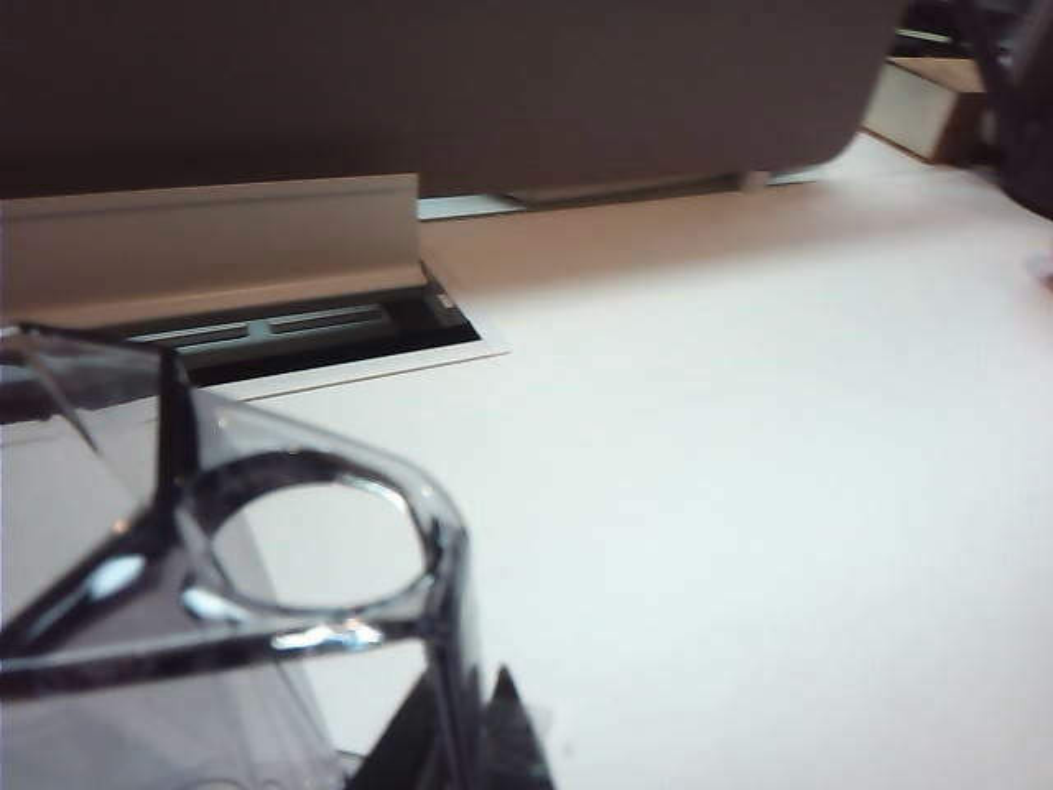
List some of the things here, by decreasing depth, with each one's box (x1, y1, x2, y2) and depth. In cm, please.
- cardboard box: [864, 58, 986, 163]; 77.7 cm
- gray desk divider panel: [0, 0, 903, 198]; 46.6 cm

